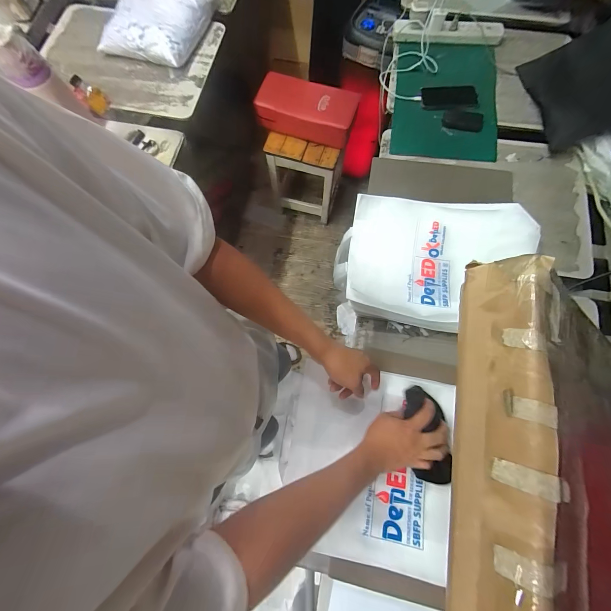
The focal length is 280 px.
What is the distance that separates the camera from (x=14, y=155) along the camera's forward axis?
6.60 inches

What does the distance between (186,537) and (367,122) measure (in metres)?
1.489

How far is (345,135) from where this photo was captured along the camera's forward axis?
1092 mm

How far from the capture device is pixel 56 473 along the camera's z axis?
156 millimetres

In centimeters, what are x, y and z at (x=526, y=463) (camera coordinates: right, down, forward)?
(11.3, 8.1, 14.1)

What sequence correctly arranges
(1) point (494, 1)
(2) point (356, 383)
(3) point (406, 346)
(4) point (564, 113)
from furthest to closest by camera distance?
(1) point (494, 1), (4) point (564, 113), (3) point (406, 346), (2) point (356, 383)

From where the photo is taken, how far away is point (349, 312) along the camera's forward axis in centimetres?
143.9

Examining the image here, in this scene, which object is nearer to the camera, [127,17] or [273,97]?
[127,17]

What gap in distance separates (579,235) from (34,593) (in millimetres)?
1066

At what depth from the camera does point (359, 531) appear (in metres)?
0.452

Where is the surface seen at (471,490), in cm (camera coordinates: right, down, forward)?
(9.3, 10.4, 15.5)

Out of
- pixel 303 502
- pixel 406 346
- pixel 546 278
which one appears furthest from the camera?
pixel 406 346

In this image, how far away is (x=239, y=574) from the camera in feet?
0.853

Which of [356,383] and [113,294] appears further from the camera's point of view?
[356,383]

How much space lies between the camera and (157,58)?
32.10 inches

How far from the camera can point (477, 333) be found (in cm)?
18.3

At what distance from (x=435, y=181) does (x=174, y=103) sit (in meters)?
0.818

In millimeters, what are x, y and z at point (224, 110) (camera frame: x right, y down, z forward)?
(-480, -1160, 1647)

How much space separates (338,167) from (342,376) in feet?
4.540

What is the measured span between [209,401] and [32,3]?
1.452 m

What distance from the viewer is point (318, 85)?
1.107 meters

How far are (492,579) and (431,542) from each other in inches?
15.98

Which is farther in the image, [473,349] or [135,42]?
[135,42]
